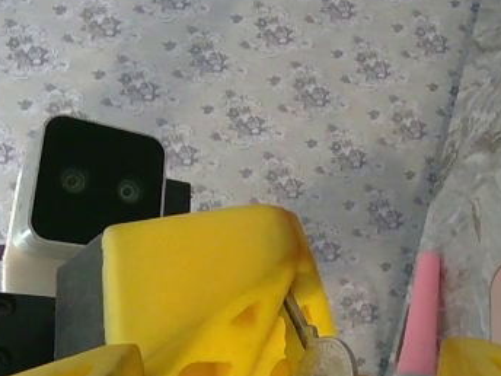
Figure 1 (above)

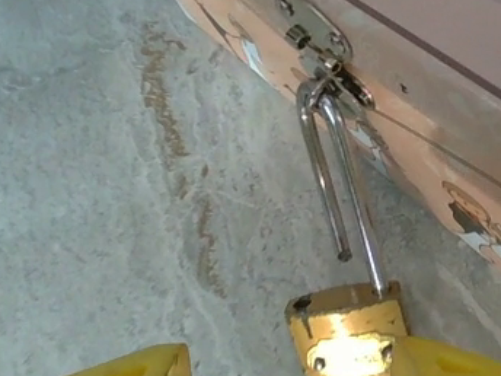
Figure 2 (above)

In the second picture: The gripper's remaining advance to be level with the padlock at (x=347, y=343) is 3.7 centimeters.
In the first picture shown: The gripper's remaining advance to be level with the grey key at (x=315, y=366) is 1.0 centimeters.
